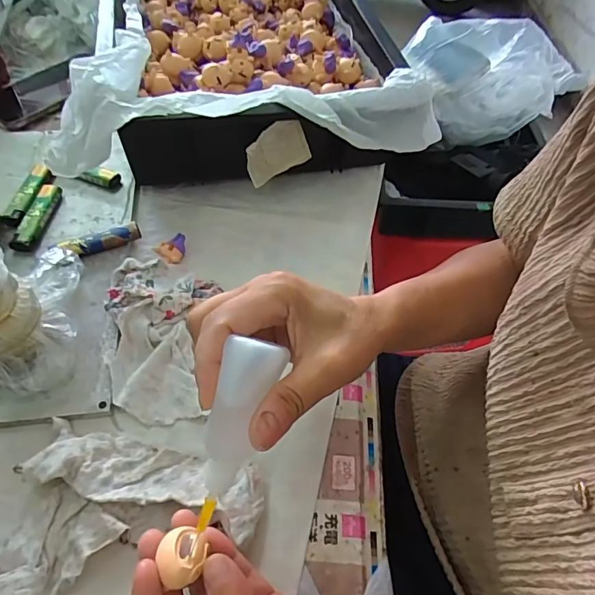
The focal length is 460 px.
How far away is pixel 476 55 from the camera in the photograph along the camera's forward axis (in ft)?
2.457

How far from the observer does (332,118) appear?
1.367 ft

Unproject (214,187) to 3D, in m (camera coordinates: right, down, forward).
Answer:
(-0.089, -0.117, 0.491)

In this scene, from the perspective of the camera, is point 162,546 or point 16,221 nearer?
point 162,546

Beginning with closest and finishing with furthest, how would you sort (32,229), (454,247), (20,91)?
1. (32,229)
2. (20,91)
3. (454,247)

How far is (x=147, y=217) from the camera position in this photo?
46.4cm

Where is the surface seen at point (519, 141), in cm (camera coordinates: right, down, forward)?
(38.4, -26.9, 79.6)

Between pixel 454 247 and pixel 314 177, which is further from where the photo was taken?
pixel 454 247

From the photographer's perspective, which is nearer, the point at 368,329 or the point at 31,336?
the point at 368,329

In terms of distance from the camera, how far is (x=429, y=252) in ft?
2.542

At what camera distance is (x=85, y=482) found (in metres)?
0.301

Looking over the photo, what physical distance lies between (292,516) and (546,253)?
0.759 feet

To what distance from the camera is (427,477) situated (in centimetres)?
39.0

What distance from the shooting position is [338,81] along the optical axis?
51.5cm

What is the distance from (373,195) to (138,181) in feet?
0.818

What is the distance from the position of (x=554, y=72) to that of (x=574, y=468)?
734mm

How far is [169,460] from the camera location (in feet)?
1.047

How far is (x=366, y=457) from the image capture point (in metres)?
0.337

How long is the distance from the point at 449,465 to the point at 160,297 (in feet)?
0.888

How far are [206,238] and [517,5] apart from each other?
2.496 metres

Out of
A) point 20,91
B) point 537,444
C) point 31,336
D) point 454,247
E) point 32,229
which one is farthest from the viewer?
point 454,247

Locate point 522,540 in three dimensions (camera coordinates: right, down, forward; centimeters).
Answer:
(13.0, 14.1, 26.6)

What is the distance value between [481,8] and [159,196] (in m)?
2.379
